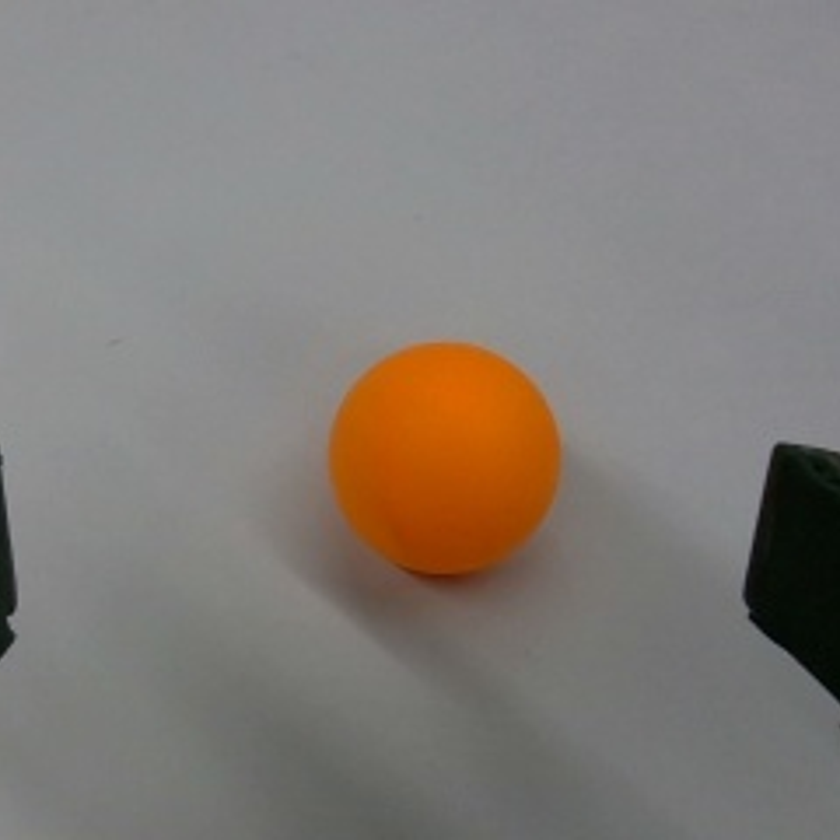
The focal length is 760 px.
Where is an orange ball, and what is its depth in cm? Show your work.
Position in the image: (446, 435)
Endpoints: (364, 539), (527, 375)
Span in pixels = √((527 − 364)² + (539 − 375)²) = 231 px
Physical span ≈ 3.8 cm
Depth = focal length × physical span ÷ span in pixels = 760 × 3.8 ÷ 231 = 12.5 cm
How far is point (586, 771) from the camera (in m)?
0.129
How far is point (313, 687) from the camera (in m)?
0.134
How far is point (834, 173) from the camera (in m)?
0.205
